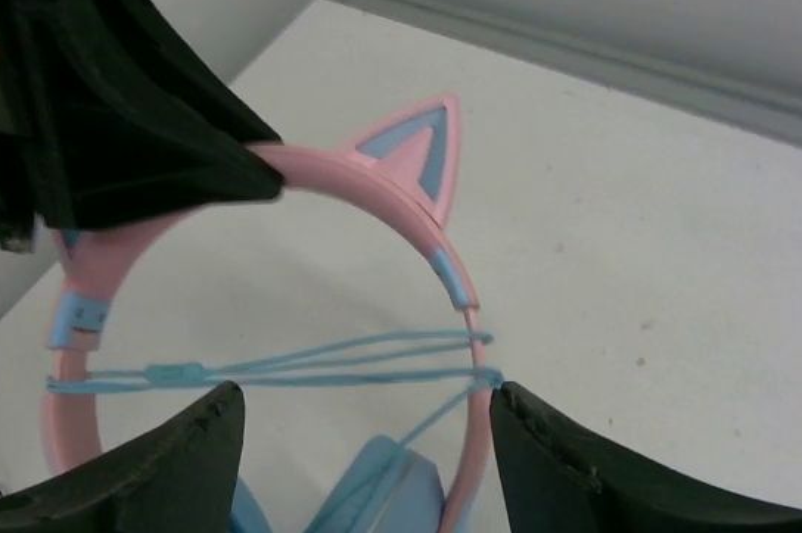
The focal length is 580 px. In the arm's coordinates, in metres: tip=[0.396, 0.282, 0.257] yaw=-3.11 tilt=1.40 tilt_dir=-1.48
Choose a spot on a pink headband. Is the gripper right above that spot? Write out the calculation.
Pink headband: at (398, 173)
Spot straight below the gripper: (432, 461)
Offset right in the picture ≈ 0.003 m
Offset up in the picture ≈ 0.100 m
Picture right, in the arm's axes = (cos(yaw), sin(yaw)) = (cos(-3.11), sin(-3.11)) = (-1.000, -0.032)
Picture up, in the arm's axes = (-sin(yaw), cos(yaw)) = (0.032, -1.000)
Move = offset right × picture right + offset up × picture up = 0.003 × (-1.000, -0.032) + 0.100 × (0.032, -1.000) = (0.000, -0.100) m
Target = tip + move = (0.396, 0.282) + (0.000, -0.100) = (0.396, 0.182) m
Distance to move = √(0.000² + (-0.100)²) = 0.100 m
Lined up (within 0.02 m)? 0.100 ≥ 0.02, so no
